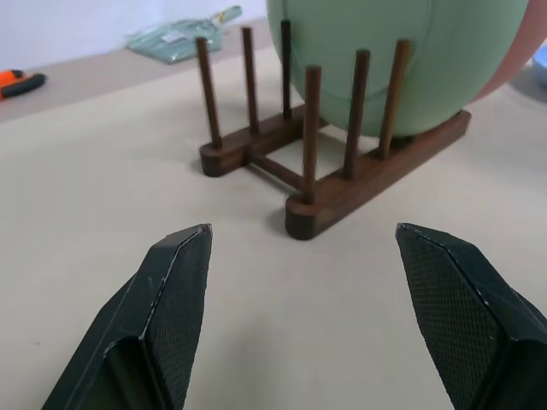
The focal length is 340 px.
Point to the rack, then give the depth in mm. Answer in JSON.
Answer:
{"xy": [342, 192], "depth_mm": 215}

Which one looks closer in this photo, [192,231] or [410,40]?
[192,231]

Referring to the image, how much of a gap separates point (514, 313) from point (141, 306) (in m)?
0.068

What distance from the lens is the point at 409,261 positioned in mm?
98

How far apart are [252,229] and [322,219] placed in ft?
0.143

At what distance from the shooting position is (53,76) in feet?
1.577

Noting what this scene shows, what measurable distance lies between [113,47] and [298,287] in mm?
590

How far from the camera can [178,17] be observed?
0.633 meters

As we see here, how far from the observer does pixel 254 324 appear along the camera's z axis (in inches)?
5.88

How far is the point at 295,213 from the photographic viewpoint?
19.9 centimetres

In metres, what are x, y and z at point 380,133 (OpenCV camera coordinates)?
(0.074, -0.051, 0.234)

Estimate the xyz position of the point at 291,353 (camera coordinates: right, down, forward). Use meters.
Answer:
(0.007, 0.061, 0.139)

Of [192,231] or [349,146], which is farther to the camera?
[349,146]

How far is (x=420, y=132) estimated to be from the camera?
0.870ft

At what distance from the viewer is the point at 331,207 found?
0.676 feet

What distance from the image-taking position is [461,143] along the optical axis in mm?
292

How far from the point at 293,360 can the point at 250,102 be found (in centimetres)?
19.7

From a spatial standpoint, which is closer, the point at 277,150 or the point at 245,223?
the point at 245,223
